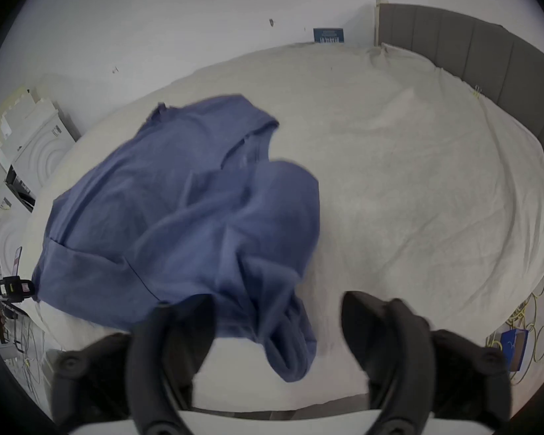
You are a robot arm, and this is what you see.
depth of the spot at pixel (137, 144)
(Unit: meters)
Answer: 0.382m
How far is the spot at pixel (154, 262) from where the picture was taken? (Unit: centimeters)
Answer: 20.7cm
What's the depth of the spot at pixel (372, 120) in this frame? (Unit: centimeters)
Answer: 24.3cm
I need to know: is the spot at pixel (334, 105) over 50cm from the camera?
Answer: nope
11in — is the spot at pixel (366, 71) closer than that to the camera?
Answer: nope
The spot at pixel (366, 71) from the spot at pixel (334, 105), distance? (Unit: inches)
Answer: 9.8in
